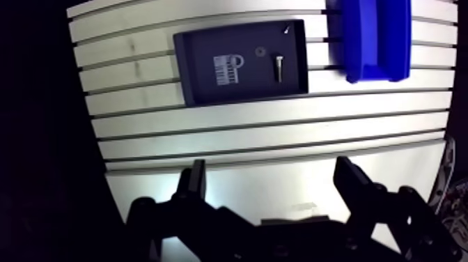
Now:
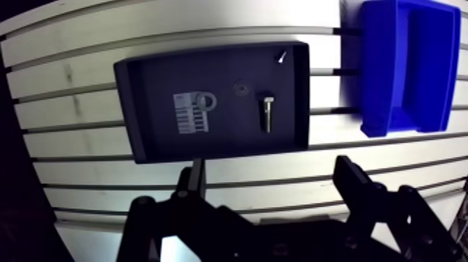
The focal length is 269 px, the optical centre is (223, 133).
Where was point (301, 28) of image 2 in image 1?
[299, 11]
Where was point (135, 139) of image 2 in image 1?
[187, 90]
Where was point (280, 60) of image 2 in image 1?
[285, 32]
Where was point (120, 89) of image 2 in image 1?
[177, 54]
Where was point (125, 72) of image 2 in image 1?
[181, 41]
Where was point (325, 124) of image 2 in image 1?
[320, 76]
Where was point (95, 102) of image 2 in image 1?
[152, 65]
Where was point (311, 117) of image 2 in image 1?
[309, 72]
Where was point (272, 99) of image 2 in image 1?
[282, 57]
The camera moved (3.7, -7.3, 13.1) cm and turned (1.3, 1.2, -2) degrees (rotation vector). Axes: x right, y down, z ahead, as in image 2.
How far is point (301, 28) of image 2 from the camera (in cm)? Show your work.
Match in image 1: (299, 11)
Lens distortion: too large to triangulate
Estimated depth ~ 28.3 cm
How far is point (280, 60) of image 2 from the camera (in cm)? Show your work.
Match in image 1: (285, 32)
Lens distortion: too large to triangulate
Estimated depth ~ 28.1 cm
